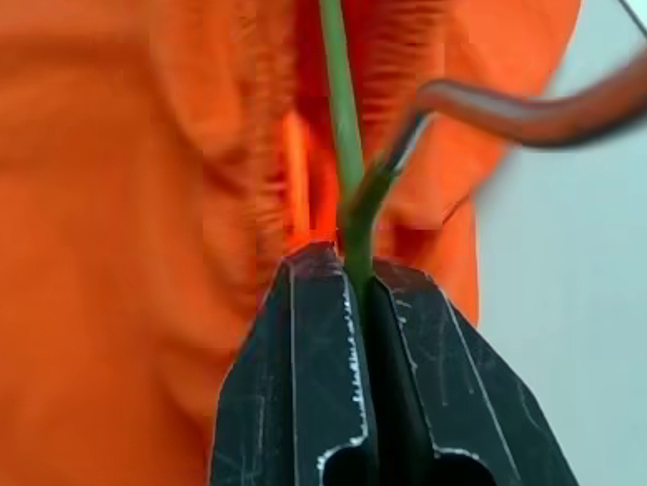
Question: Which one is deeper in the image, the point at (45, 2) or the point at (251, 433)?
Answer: My answer is the point at (45, 2).

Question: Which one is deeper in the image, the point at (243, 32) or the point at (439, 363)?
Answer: My answer is the point at (243, 32).

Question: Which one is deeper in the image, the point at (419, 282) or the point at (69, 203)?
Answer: My answer is the point at (69, 203).

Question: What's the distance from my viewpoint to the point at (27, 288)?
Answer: Roughly 0.207 m from the viewpoint.

